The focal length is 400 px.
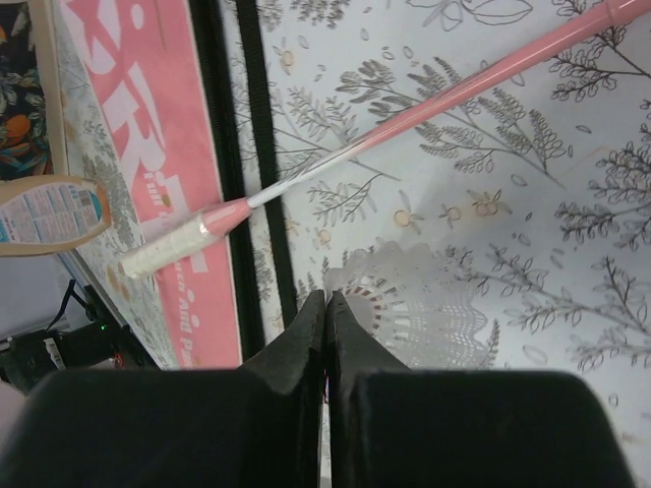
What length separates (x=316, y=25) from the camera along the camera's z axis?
0.20 meters

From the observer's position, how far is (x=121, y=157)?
14.83 inches

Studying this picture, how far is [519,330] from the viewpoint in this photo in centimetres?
16.9

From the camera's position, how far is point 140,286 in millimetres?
487

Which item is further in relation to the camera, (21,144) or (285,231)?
(21,144)

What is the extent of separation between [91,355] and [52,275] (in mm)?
367

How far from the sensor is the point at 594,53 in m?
0.12

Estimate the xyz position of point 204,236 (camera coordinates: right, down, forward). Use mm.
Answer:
(-84, -8, 269)

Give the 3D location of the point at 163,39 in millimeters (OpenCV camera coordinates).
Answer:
(-112, -141, 266)

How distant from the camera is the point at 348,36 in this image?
185 mm

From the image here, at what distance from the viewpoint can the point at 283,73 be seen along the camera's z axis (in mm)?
220

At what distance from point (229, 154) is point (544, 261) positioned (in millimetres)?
202

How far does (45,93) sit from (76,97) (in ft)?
0.21

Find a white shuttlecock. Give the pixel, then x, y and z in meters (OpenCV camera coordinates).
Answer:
[422,305], at (0.047, 0.029, 0.201)

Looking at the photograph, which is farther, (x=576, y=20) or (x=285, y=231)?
(x=285, y=231)

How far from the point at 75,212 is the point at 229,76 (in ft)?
1.04

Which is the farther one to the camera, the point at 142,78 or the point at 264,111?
the point at 142,78

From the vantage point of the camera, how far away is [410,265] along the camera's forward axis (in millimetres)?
199
